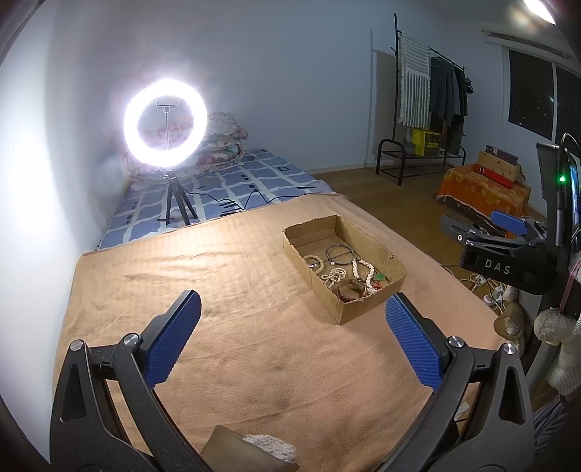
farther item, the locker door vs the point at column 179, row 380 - Not found
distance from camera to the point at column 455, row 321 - 0.345 m
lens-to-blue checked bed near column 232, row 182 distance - 1.053 m
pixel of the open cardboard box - column 365, row 306
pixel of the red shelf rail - Can't see any red shelf rail
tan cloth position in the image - column 225, row 291
